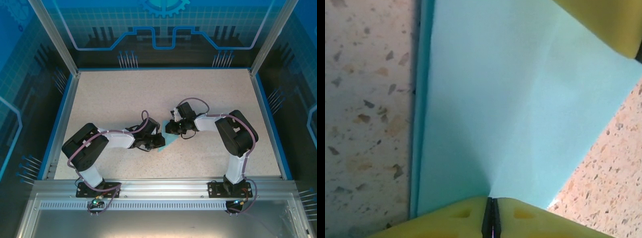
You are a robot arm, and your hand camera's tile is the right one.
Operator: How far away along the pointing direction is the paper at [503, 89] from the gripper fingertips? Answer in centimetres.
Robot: about 1.2 cm
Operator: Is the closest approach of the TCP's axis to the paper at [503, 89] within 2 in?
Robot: yes
